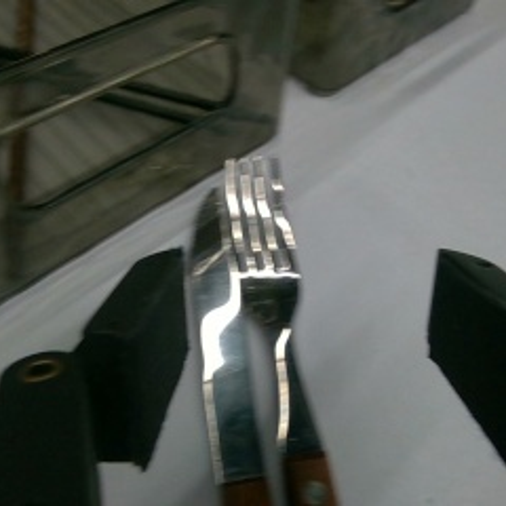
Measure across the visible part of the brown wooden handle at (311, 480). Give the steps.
Physical size ≈ 1.3 cm
Opposite edges: (286, 483), (332, 478)
Size in the image = √((332 − 286)² + (483 − 478)²) = 46 px
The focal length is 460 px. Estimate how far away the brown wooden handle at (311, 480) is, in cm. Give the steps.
Depth = focal length × physical size / size in the image = 460 × 1.3 / 46 = 13.0 cm
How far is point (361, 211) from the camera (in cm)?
19.0
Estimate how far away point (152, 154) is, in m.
0.156
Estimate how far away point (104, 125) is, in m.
0.202
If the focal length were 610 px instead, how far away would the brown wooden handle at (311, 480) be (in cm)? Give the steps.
Depth = focal length × physical size / size in the image = 610 × 1.3 / 46 = 17.2 cm
